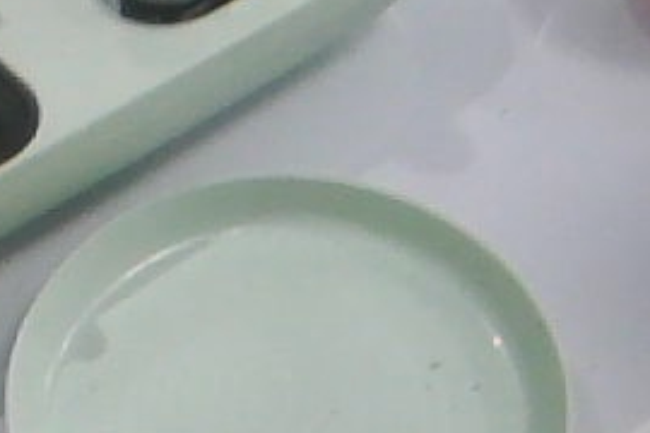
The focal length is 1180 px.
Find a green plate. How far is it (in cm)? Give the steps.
Pixel: (290, 390)
Endpoints: (8, 411), (566, 411)
Span in pixels = 566 - 8 = 558 px
Real span ≈ 18.3 cm
Distance from the camera = focal length · real span / span in pixels = 1180 · 18.3 / 558 = 38.7 cm
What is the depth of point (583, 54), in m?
0.507
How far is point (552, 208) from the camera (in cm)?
45.8
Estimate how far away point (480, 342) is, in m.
0.413
